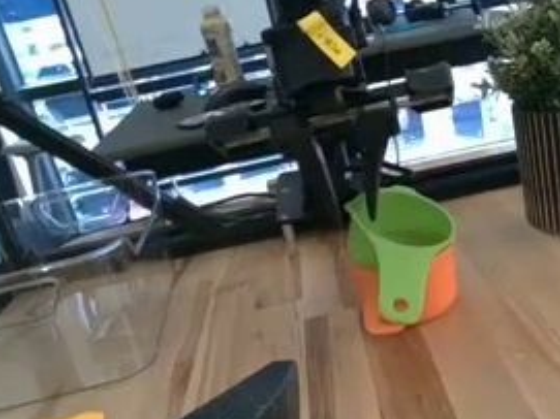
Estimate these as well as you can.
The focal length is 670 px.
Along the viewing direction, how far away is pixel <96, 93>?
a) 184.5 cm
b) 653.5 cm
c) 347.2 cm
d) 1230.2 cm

c

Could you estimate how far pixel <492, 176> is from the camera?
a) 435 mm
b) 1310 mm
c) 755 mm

c

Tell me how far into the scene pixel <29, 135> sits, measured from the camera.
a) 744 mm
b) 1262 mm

a

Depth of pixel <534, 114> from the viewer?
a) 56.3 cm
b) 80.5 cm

a

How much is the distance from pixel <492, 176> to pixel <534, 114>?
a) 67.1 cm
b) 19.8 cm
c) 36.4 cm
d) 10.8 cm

b

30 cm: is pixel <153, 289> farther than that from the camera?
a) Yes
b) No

a

